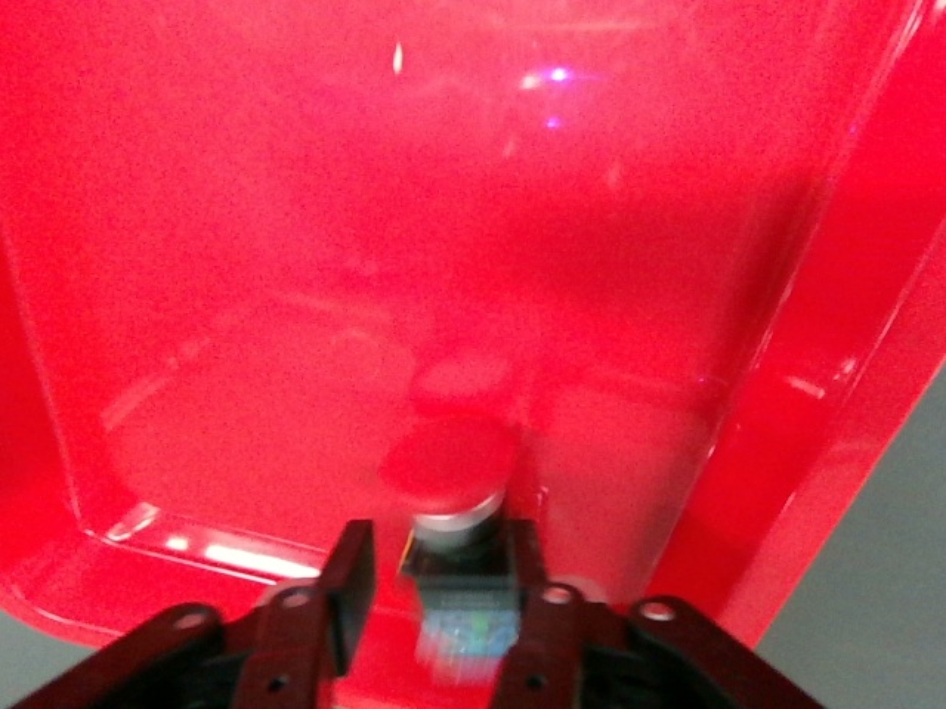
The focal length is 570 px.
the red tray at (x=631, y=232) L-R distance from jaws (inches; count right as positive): 1.9
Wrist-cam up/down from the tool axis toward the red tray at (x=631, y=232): up
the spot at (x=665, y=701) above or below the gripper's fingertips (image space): below
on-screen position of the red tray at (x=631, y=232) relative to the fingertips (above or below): above
